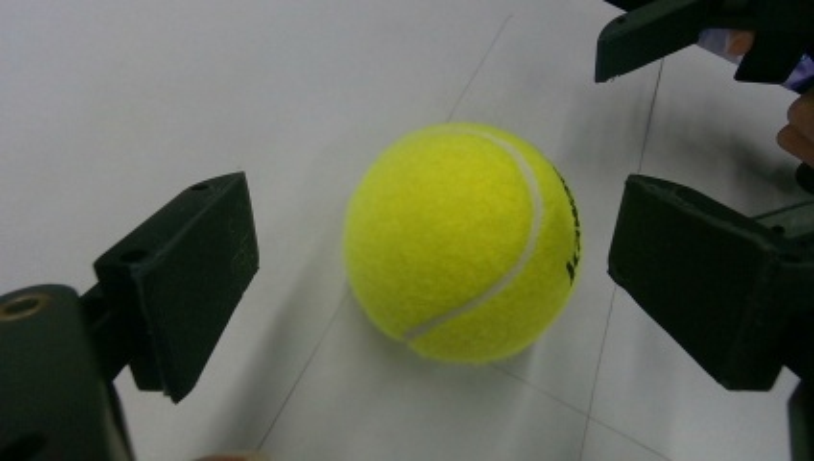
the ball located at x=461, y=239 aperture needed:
5.9 cm
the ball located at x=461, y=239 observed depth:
9.0 cm
